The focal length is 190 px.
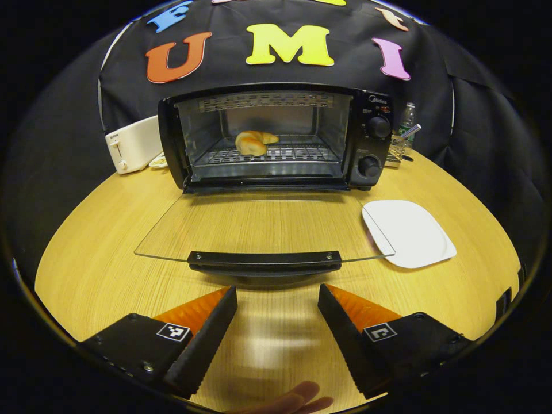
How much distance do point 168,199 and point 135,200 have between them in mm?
93

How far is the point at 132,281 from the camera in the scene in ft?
0.49

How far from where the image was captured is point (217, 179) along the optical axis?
267mm

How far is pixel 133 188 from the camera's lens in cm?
33.6

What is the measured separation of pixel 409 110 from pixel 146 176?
77.6 cm

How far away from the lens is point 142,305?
0.13m

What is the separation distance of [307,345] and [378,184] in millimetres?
313

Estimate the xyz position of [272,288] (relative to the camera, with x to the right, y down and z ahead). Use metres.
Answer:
(-0.004, 0.088, 0.158)

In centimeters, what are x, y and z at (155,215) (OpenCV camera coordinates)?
(-19.6, 1.5, 25.2)

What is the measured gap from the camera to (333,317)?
9.9cm

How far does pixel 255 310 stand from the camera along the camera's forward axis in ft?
0.46

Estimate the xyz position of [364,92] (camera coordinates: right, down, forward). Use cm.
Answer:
(10.8, -16.3, 16.5)

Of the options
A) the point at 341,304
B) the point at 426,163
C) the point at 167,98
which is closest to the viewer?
the point at 341,304

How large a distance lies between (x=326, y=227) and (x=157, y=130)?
578mm

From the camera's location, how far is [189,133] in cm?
24.3

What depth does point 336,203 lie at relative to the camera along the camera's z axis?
0.26 meters

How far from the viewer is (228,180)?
26.5 centimetres

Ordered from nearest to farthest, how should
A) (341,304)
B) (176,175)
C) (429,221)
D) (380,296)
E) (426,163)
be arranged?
(341,304) → (380,296) → (429,221) → (176,175) → (426,163)

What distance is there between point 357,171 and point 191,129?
0.872 feet

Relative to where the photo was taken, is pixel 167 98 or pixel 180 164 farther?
pixel 180 164

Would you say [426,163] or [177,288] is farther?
[426,163]

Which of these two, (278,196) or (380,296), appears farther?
(278,196)

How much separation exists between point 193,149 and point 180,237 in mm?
161
